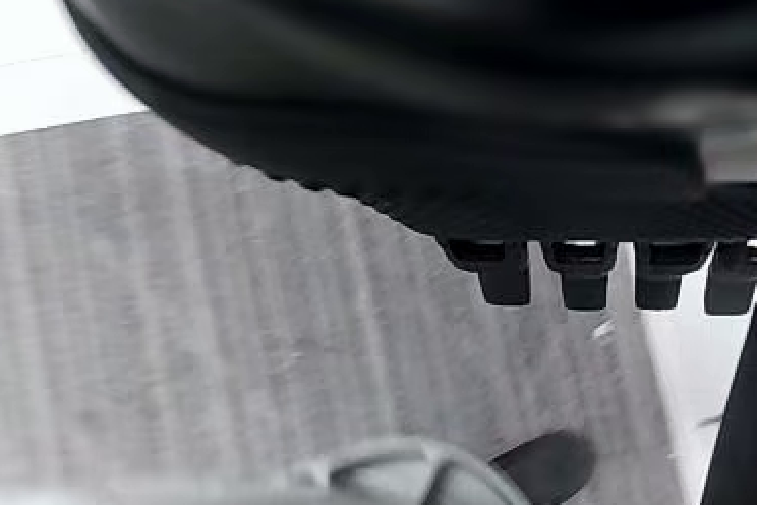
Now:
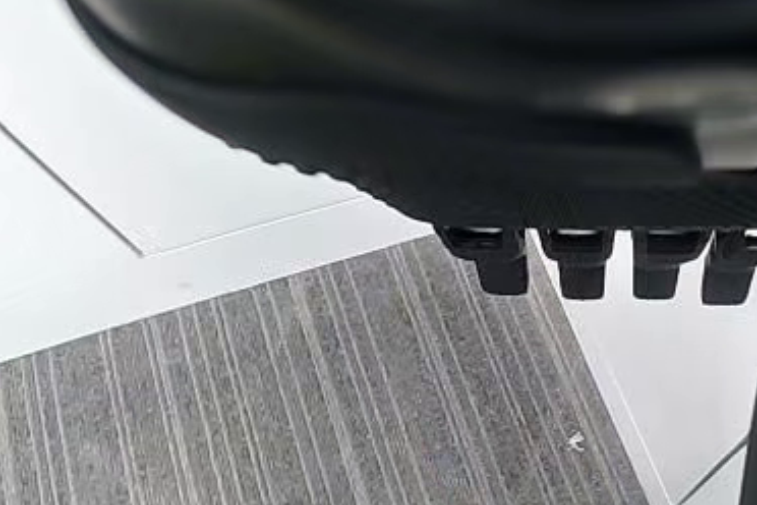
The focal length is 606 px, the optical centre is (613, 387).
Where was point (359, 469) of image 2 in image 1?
[375, 318]
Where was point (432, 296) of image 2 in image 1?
hidden
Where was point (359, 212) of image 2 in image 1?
hidden
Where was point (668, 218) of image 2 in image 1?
on the gripper
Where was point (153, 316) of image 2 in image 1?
hidden
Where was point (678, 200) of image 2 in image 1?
on the gripper
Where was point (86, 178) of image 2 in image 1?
out of view
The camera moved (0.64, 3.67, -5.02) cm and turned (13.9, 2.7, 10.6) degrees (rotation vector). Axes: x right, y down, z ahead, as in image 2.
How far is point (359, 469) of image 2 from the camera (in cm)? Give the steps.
Same point in image 1: (375, 318)
Lens distortion: small
With the camera's turn undone = (375, 318) rotated by (-13.9, -2.7, -10.6) degrees = (343, 514)
Shift in y = 514 - 469 = 45 px
Pixels from centre = 514 - 387 = 127 px
Depth = (focal length · move down - pixels from centre · move ahead) / shift = (606 · 3.67 - 127 · (-5.02)) / 45 = (2224.02 - (-637.54)) / 45 = 2861.56 / 45 = 63.6 cm
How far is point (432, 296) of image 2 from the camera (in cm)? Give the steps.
Same point in image 1: hidden, so can't triangulate
Estimated depth ≈ 72.0 cm
